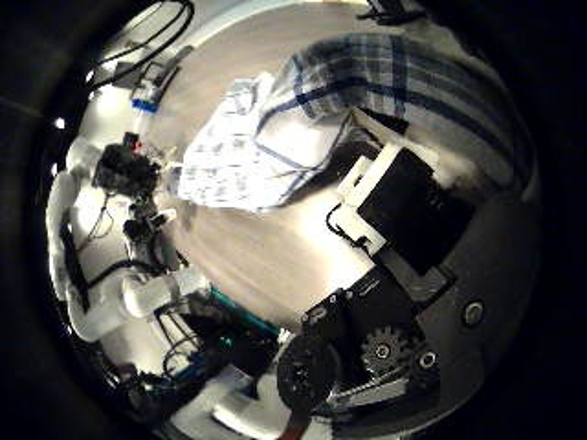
dist the surface at (213, 151) to the surface at (285, 272) (cm): 28.5
the surface at (285, 272) camera depth (cm): 24.0
Euclidean distance the surface at (323, 242) to the surface at (283, 235) (cm): 6.9
the surface at (221, 121) depth estimate (cm): 23.9
depth at the surface at (345, 156) (cm): 18.6
the surface at (323, 242) z distance from camera (cm): 20.9
camera-to-surface at (213, 151) distance (cm): 25.6
